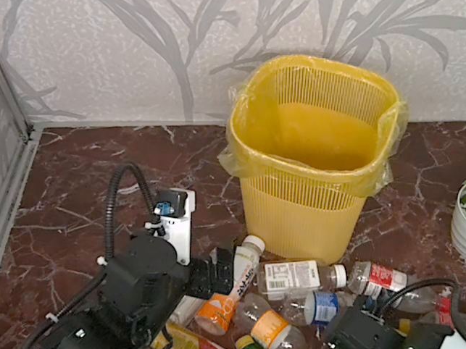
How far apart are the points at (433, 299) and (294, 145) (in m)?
0.378
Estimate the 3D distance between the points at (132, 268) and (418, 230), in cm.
67.8
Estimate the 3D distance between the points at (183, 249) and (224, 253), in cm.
5.4
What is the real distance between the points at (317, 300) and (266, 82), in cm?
37.8
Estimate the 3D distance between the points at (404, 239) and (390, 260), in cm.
6.1
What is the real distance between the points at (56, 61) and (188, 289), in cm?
69.6
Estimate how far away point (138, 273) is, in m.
0.535
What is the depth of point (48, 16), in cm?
104.8
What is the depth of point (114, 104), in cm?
122.8
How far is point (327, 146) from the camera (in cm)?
103.4
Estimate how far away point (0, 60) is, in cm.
110.7
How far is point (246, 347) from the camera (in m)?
0.862
